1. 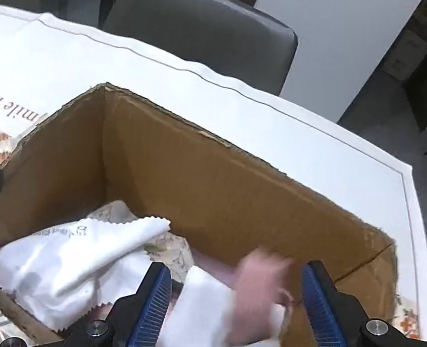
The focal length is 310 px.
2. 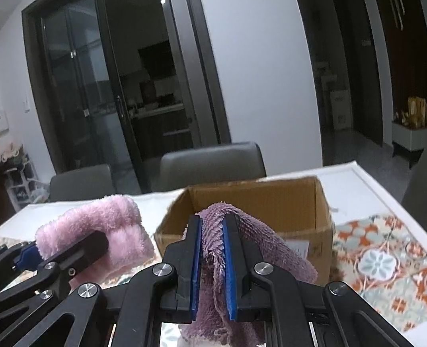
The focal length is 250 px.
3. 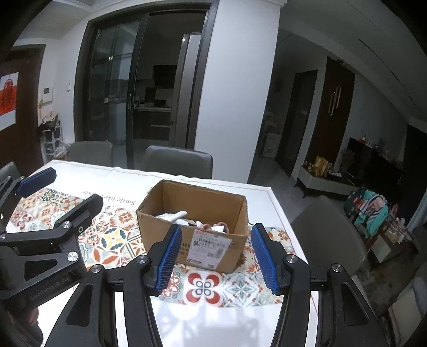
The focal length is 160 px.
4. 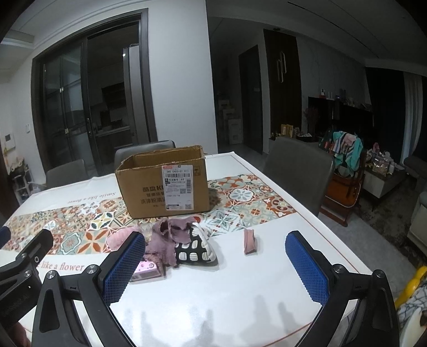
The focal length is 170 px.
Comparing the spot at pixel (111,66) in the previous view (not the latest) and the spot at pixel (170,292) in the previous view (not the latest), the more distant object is the spot at pixel (111,66) in the previous view (not the latest).
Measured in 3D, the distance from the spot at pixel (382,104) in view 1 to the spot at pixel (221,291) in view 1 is 270.6 cm.
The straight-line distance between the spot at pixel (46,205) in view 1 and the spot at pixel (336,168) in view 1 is 39.9 cm.
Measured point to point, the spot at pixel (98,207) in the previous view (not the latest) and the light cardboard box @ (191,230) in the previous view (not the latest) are 21.3 cm apart.
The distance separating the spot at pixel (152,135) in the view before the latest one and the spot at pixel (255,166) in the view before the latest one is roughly 227.6 cm.
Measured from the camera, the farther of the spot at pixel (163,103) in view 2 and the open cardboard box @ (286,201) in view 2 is the spot at pixel (163,103) in view 2.
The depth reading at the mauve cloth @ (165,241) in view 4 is 32.5 cm.
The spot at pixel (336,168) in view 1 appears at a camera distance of 44.8 cm.
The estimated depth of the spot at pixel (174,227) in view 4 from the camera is 32.3 cm.
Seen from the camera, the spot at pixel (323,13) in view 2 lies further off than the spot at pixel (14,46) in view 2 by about 136.6 cm.
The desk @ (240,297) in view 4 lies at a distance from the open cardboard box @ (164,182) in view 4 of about 30.0 cm.
